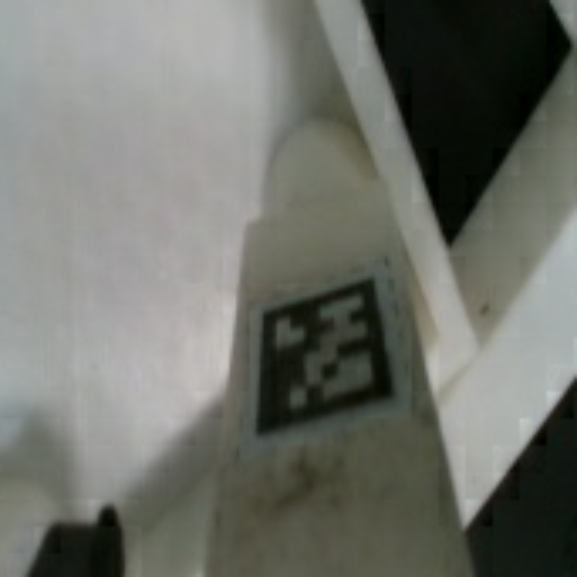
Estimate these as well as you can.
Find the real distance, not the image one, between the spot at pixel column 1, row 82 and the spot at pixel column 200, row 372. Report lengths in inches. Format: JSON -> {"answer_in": 2.6}
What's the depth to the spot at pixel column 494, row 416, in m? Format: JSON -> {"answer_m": 0.129}
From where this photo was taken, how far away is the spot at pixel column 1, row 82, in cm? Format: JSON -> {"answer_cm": 13.4}
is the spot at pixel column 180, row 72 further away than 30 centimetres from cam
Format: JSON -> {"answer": false}
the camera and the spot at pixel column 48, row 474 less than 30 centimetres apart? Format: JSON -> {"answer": true}
